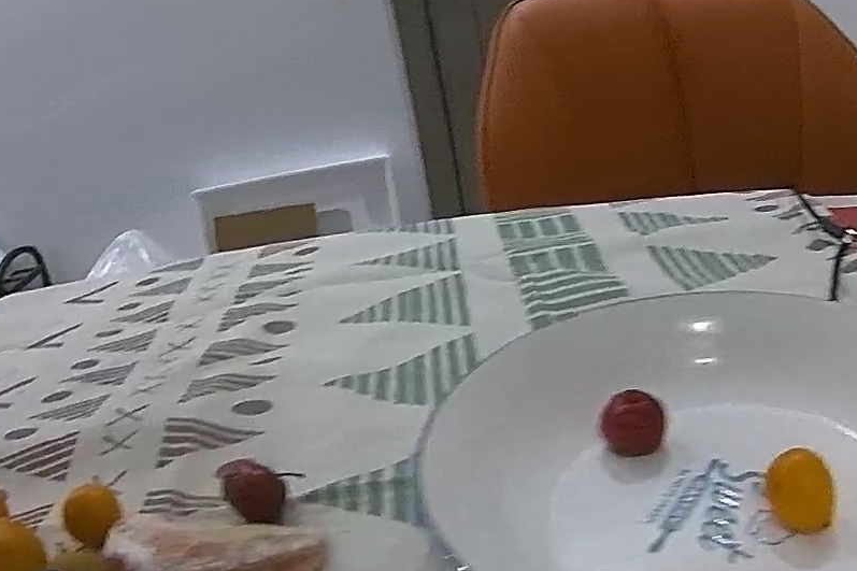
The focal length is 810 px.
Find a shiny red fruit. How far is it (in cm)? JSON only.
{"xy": [630, 422], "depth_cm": 27.1}
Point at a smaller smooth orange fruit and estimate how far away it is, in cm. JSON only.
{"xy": [93, 510], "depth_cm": 30.2}
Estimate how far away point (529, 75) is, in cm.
71.7
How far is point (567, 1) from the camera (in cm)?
74.4
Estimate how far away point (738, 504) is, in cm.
23.8
